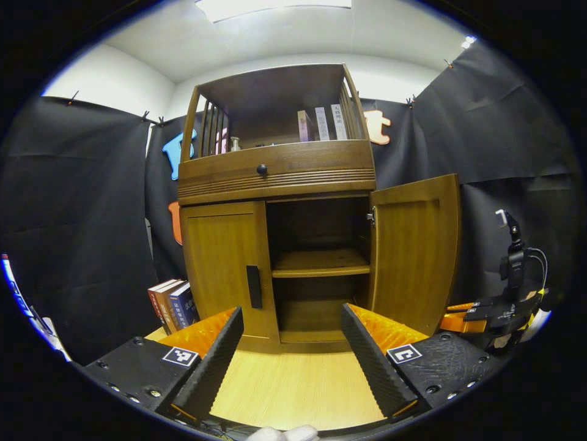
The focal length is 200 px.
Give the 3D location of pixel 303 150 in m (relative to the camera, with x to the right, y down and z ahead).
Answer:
(0.024, -0.193, 0.451)

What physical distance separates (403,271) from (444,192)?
18.6 cm

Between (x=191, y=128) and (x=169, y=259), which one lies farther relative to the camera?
(x=169, y=259)

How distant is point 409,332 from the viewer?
0.086 metres

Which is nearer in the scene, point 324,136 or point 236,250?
point 236,250

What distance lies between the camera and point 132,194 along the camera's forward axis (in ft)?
2.639

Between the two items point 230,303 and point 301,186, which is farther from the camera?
point 230,303

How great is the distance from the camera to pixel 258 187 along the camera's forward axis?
1.533 feet

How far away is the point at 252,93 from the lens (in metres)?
0.617

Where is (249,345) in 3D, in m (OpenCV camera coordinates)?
(-0.148, 0.476, 0.521)

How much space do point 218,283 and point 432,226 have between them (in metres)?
0.540

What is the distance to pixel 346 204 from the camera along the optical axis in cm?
80.4

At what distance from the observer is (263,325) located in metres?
0.507

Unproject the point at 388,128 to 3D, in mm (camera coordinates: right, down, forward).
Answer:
(550, -607, 927)

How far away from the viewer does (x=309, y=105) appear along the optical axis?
2.396 feet

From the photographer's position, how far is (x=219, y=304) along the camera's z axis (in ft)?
1.704

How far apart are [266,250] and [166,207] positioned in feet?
2.746

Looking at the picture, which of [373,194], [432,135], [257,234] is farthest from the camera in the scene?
[432,135]

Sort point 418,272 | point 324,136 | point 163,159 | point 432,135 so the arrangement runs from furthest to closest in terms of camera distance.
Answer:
point 163,159, point 432,135, point 324,136, point 418,272

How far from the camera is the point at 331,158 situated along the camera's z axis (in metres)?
0.442

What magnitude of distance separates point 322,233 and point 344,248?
148mm

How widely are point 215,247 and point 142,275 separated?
0.743 m

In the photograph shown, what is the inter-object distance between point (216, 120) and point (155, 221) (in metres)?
0.724
